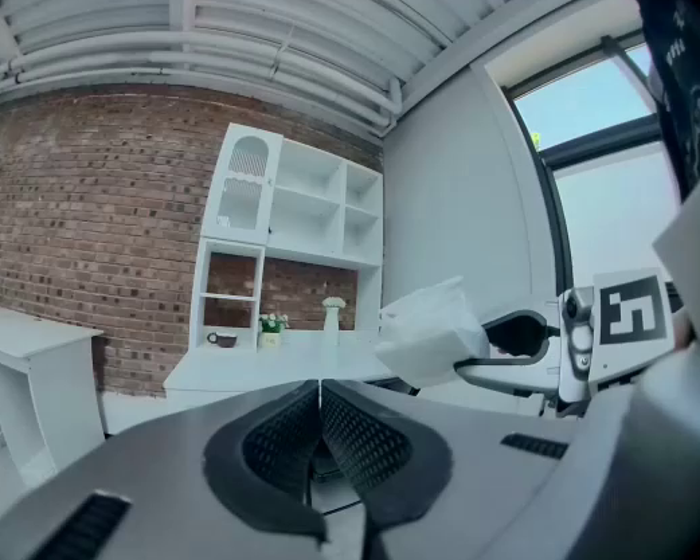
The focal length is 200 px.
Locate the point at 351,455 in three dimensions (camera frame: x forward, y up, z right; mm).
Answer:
(73, -77, 3)

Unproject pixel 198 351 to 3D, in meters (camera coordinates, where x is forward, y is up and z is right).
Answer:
(0.681, -0.305, -0.629)

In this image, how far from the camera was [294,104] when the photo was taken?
4.209 feet

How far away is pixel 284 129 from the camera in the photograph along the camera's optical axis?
1276 mm

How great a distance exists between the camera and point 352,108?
130.4 cm

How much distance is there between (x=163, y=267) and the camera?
83.6cm

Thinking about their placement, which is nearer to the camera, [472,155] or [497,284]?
[497,284]

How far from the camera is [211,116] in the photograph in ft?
3.21

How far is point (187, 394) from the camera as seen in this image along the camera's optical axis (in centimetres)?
40.1

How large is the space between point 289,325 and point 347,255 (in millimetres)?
573

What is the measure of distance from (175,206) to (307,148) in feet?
2.77

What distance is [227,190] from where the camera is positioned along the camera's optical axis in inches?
31.10

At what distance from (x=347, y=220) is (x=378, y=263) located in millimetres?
360

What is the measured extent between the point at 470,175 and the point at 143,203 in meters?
1.99

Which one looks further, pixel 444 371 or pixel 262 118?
pixel 262 118

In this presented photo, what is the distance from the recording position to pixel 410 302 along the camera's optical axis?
7.89 inches

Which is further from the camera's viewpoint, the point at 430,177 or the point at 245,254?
the point at 430,177

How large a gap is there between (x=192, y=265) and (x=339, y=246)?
84.1 cm

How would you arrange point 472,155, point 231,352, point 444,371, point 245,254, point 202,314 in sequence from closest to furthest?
1. point 444,371
2. point 231,352
3. point 202,314
4. point 245,254
5. point 472,155

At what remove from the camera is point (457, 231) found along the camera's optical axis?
1219 mm

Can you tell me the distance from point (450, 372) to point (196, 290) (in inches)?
35.61

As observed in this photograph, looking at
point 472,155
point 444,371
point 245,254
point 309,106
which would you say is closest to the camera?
point 444,371

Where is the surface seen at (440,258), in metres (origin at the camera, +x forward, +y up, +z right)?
(1.307, 0.140, 0.593)
